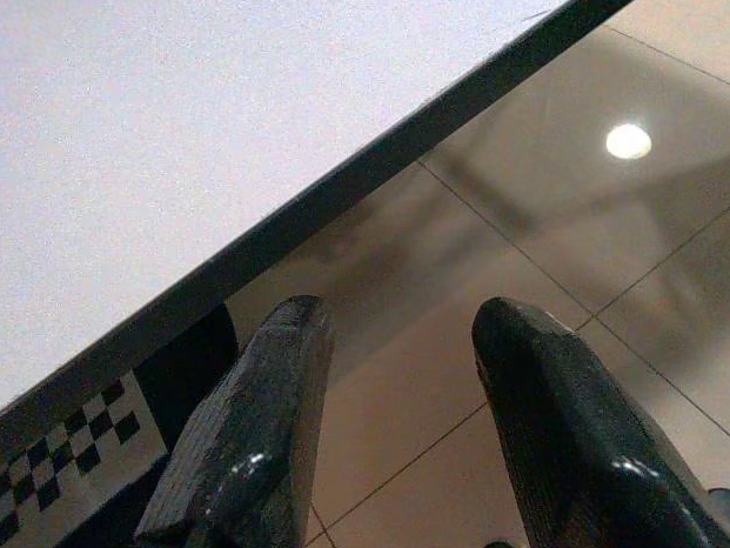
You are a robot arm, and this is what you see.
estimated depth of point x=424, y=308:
33.6 in
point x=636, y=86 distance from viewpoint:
36.3 in
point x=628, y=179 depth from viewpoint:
33.6 in
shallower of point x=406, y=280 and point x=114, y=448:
point x=114, y=448
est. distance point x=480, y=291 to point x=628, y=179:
13.3 in
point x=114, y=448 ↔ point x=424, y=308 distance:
20.3 in
